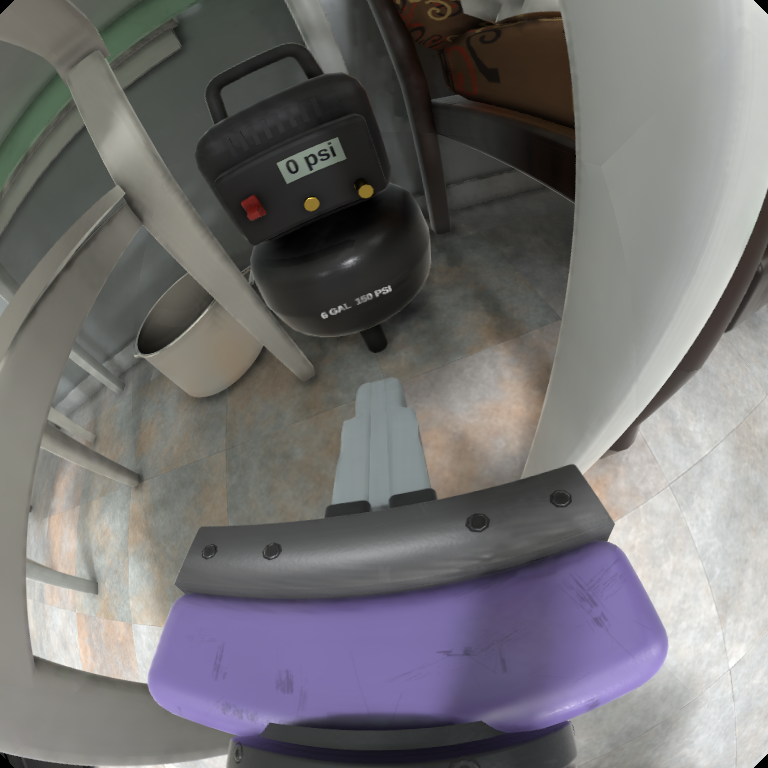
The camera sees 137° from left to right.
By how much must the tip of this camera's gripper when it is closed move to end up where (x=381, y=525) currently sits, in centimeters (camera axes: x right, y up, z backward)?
(-0.1, -1.9, 9.2)

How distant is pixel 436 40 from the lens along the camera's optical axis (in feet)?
0.874

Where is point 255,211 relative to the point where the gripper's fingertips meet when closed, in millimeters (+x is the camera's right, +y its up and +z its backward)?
(-138, 195, -137)

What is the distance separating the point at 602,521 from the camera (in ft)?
0.153

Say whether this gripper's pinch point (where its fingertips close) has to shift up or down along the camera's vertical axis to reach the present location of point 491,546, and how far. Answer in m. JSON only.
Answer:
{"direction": "down", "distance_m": 0.019}

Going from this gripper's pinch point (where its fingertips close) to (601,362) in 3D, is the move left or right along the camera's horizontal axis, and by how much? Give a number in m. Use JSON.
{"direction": "right", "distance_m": 0.071}

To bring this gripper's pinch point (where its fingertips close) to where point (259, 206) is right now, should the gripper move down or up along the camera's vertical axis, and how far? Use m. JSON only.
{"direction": "up", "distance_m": 0.206}

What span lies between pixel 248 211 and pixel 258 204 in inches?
0.53

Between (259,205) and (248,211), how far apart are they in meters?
0.014

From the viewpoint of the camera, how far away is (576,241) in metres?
0.077

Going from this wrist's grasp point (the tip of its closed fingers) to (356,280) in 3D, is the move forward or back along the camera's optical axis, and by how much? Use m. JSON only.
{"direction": "forward", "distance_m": 0.236}

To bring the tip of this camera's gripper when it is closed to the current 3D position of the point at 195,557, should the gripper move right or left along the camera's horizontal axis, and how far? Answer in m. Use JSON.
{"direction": "left", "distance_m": 0.045}

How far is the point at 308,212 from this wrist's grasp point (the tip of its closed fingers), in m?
0.286

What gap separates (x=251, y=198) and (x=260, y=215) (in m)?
0.023

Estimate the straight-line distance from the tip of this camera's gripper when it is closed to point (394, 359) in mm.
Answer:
365

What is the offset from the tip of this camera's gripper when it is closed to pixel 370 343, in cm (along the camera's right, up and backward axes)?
(-2.2, 7.5, -35.9)

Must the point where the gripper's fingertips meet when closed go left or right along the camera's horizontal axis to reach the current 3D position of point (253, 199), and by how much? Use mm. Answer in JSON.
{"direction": "left", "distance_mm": 141}

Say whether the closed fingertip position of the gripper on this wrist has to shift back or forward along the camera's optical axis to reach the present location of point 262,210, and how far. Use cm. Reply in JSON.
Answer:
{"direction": "forward", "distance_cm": 15.2}

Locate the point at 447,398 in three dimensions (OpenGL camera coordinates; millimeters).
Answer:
(90, -21, -450)

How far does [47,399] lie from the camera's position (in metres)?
0.084
